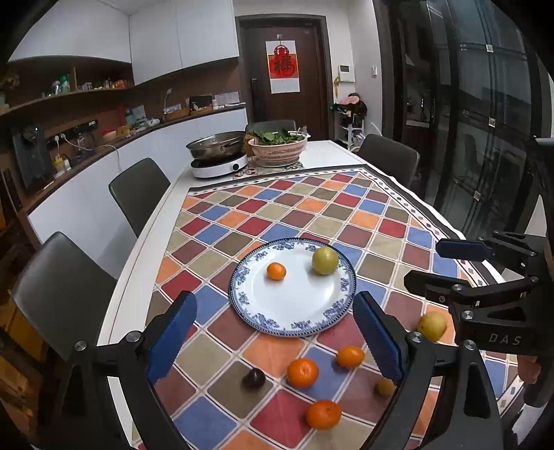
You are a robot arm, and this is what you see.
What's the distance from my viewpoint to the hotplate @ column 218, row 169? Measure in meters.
0.777m.

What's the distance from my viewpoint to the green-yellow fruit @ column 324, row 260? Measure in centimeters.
35.2cm.

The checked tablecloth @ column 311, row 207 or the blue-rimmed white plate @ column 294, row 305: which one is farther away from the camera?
The checked tablecloth.

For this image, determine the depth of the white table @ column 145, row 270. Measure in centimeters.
42.3cm.

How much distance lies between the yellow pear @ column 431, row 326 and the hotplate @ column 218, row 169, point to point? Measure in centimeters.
80.7cm.

